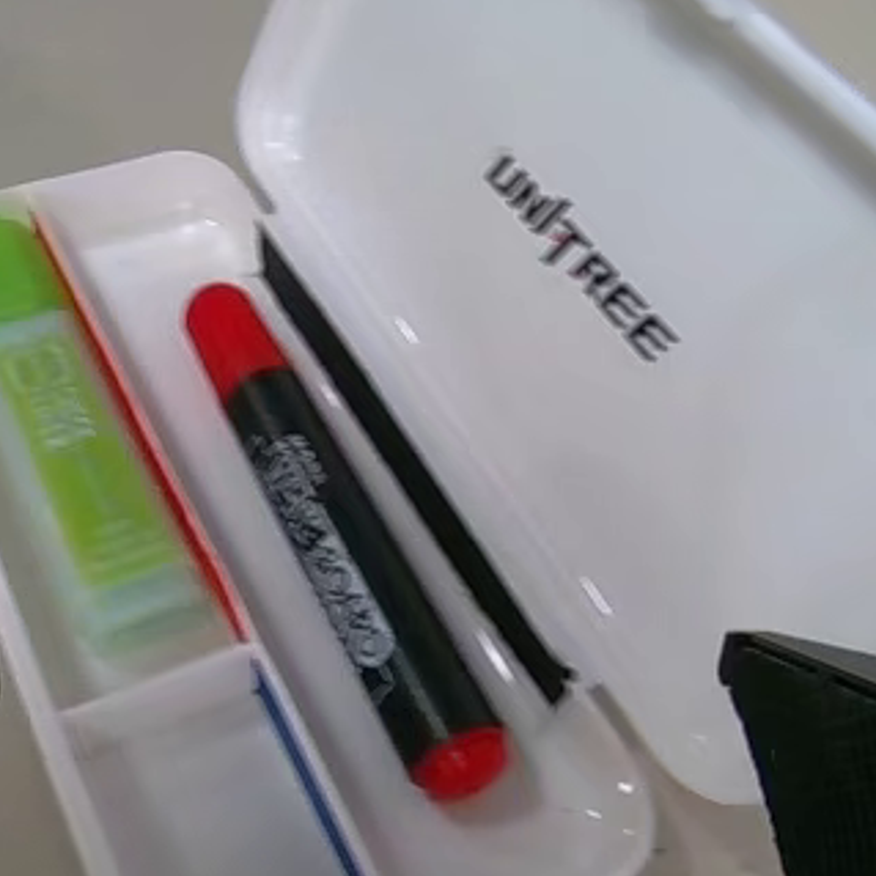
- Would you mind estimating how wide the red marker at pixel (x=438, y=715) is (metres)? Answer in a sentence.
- The breadth of the red marker at pixel (x=438, y=715) is about 0.016 metres.
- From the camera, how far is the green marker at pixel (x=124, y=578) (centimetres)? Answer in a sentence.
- From the viewpoint of this photo, the green marker at pixel (x=124, y=578) is 19.5 centimetres away.
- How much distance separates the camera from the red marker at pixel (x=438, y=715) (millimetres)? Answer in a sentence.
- The red marker at pixel (x=438, y=715) sits 180 millimetres from the camera.
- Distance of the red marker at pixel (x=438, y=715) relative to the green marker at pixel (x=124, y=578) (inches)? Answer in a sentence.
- The green marker at pixel (x=124, y=578) and the red marker at pixel (x=438, y=715) sit about 2.4 inches from each other.
